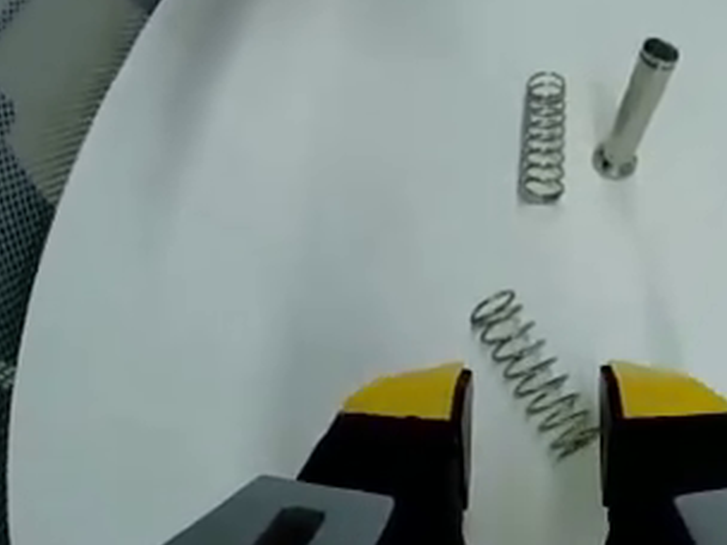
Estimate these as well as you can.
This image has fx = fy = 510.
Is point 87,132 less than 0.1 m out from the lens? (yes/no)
No.
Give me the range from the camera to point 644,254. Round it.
15 cm or so.
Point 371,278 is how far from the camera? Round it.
About 16 cm.
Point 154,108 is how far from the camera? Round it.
Looks like 21 cm.
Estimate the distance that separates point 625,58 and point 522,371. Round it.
~15 cm
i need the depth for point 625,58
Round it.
That's 18 cm.
